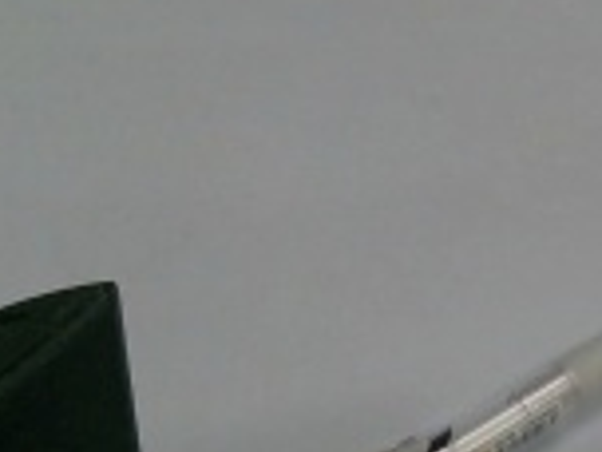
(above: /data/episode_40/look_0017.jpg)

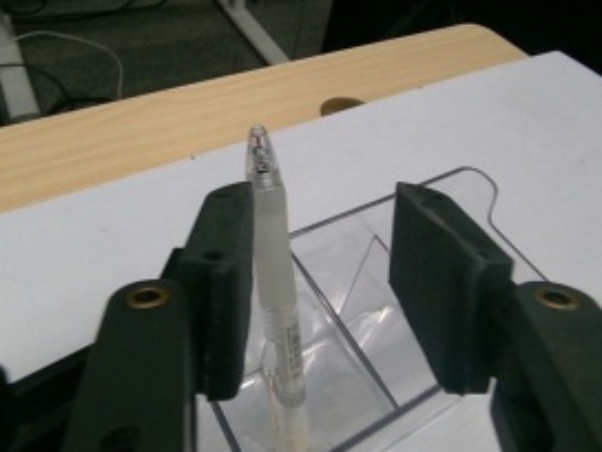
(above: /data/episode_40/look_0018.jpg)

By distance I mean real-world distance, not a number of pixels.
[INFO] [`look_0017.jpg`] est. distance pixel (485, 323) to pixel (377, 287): 2.8cm.
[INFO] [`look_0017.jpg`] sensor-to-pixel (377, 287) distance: 21.5cm.
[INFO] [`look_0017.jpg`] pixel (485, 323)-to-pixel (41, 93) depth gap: 5.9cm.
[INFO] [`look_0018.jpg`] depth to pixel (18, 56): 127.6cm.
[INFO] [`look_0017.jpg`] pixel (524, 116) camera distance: 26.0cm.
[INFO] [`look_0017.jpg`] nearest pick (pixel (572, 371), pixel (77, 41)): Pixel (572, 371).
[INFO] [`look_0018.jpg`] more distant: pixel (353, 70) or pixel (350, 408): Pixel (353, 70).
